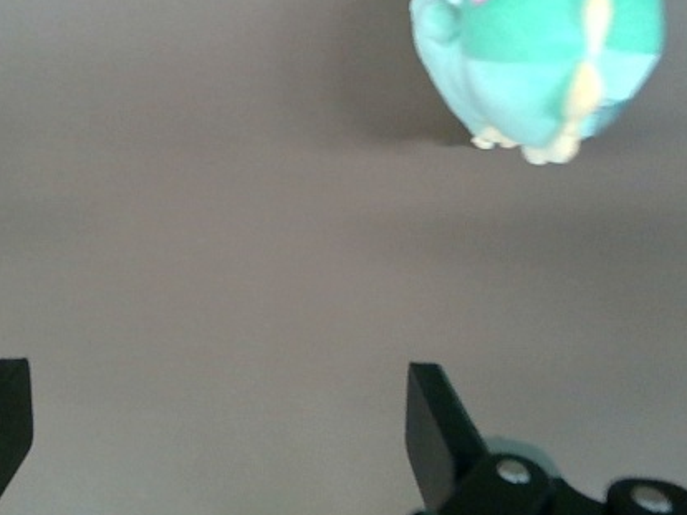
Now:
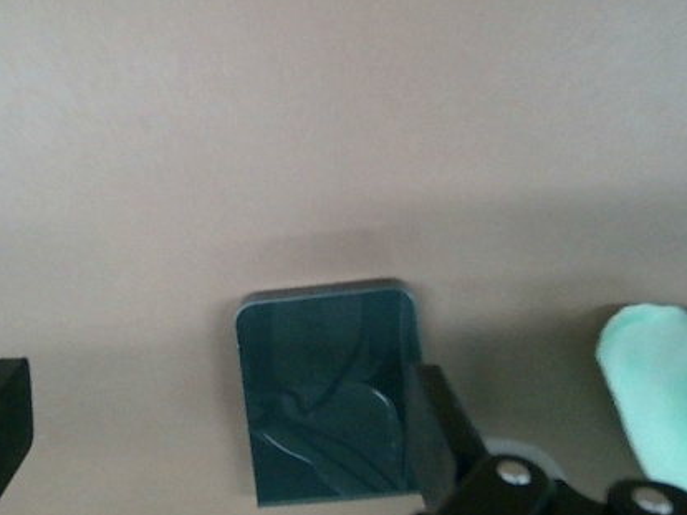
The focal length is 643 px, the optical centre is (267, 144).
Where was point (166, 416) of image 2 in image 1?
[183, 35]
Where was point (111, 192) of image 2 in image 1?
out of view
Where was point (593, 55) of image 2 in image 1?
out of view
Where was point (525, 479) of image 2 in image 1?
on the gripper
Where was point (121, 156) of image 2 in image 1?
out of view
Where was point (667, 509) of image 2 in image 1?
on the gripper
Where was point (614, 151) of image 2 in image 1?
out of view
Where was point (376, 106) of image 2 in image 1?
out of view
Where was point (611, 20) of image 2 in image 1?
out of view
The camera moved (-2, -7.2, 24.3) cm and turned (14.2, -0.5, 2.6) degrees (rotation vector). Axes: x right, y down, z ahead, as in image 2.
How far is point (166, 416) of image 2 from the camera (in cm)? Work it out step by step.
Match in image 1: (183, 35)
Lens distortion: small
With the camera's turn undone = (183, 35) rotated by (-14.2, 0.5, -2.6) degrees = (188, 199)
Parallax in y = 199 - 416 = -217 px
Pixels from centre = 199 - 144 = 55 px
Depth = (focal length × move down - pixels from centre × move ahead) / parallax = (643 × (-7.2) - 55 × 24.3) / (-217) = (-4629.6 - 1336.5) / (-217) = -5966.1 / (-217) = 27.5 cm
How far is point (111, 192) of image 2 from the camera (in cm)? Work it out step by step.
Match in image 1: out of view, so can't triangulate
Depth ≈ 27.5 cm
